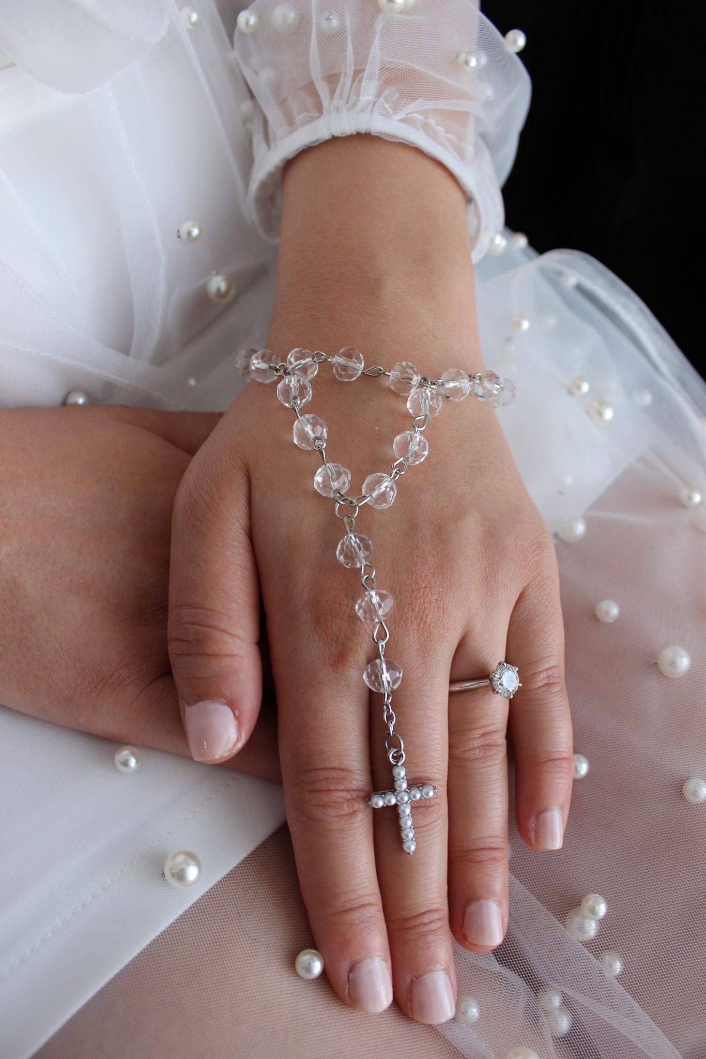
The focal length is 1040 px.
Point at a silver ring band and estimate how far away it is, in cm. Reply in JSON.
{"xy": [495, 681], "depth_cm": 27.8}
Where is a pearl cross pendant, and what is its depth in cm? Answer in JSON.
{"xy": [402, 803], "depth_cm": 26.2}
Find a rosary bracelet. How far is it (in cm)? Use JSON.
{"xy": [380, 499], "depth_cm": 28.1}
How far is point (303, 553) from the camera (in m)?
0.28
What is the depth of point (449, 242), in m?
0.34
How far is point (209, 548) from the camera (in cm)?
27.9
